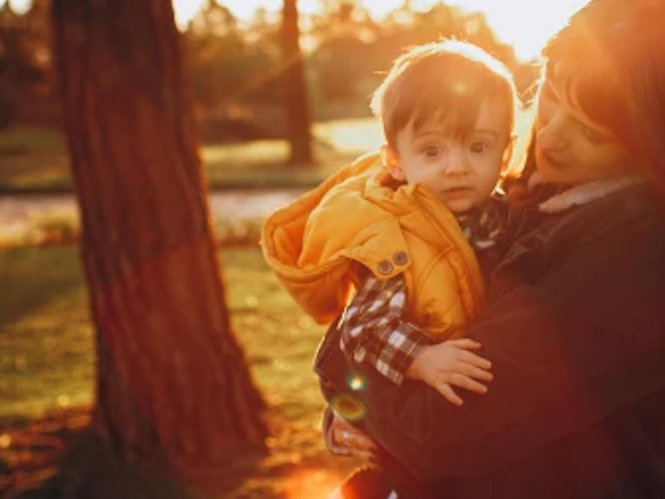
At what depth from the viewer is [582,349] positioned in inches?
62.1

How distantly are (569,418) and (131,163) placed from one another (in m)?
3.50

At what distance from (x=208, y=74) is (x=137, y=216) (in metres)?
39.4

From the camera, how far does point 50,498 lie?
192 inches

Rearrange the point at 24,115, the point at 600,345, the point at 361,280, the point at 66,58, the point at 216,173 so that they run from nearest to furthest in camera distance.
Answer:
the point at 600,345 < the point at 361,280 < the point at 66,58 < the point at 216,173 < the point at 24,115

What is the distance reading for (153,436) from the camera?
504 cm

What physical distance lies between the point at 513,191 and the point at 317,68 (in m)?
47.0

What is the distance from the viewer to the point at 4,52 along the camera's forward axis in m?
41.2

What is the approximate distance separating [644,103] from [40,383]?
6.24m

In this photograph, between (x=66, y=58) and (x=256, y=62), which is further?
(x=256, y=62)

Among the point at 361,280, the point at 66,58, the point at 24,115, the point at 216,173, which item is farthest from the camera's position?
the point at 24,115

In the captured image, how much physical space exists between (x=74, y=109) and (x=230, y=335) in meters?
1.29

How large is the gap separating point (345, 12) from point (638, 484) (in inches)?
228

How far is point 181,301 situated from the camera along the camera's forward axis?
4925mm

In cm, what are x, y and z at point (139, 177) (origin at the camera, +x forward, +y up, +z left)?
(481, 33, 86)

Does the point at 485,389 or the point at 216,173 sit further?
the point at 216,173

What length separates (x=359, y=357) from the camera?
186 centimetres

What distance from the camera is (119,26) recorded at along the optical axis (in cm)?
475

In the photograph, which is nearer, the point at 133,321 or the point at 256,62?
the point at 133,321

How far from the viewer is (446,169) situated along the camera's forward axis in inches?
77.6

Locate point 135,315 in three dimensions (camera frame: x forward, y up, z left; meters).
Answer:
(4.91, -0.30, 0.90)

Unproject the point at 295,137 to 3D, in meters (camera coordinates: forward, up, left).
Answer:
(23.94, 2.56, 0.81)

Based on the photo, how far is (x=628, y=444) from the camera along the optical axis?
171cm
